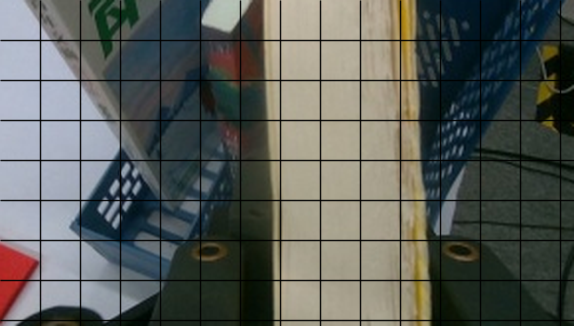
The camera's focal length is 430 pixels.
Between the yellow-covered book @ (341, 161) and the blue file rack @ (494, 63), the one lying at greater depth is the blue file rack.
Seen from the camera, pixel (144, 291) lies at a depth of 37.6 cm.
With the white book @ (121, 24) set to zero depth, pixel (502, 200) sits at 88.1 cm.
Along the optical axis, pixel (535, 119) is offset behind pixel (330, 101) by 116.2 cm.
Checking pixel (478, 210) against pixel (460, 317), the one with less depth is pixel (460, 317).
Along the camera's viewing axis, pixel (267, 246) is 8.1 cm out.
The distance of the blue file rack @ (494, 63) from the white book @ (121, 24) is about 24.9 cm.
